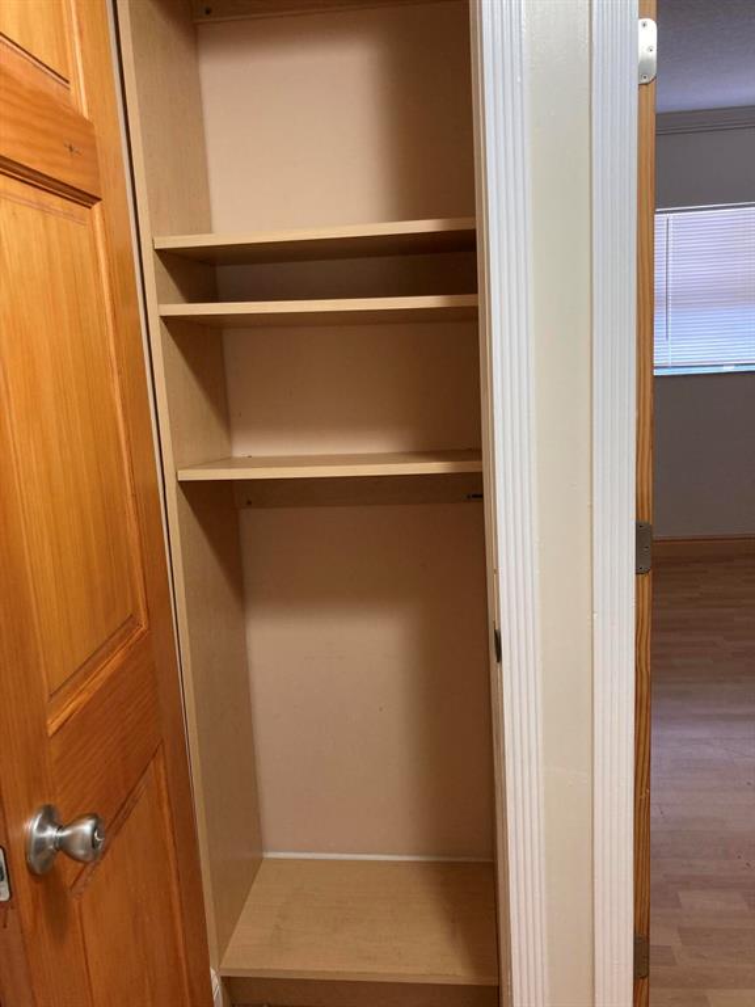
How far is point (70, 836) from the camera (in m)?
0.83
